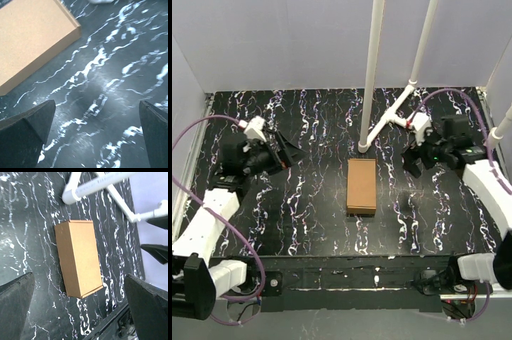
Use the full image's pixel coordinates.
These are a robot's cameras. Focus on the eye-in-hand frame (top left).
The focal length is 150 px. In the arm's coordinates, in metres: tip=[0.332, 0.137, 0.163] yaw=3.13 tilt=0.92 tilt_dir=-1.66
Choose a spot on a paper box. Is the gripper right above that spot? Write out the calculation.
Paper box: pixel (15, 45)
Going straight down, the gripper lands at: (91, 97)
Offset right in the image: about -0.118 m
Offset up in the image: about 0.083 m
Image right, in the arm's axes = (cos(yaw), sin(yaw)) = (cos(3.13), sin(3.13)) = (-1.000, 0.012)
Image up, in the arm's axes = (-sin(yaw), cos(yaw)) = (-0.012, -1.000)
Move = offset right * image right + offset up * image up = -0.118 * (-1.000, 0.012) + 0.083 * (-0.012, -1.000) = (0.117, -0.084) m
Goal = tip + move = (0.332, 0.137) + (0.117, -0.084) = (0.449, 0.053) m
Length of the move = sqrt(0.117^2 + (-0.084)^2) = 0.144 m
Lined up (within 0.02 m)? 0.144 >= 0.02, so no
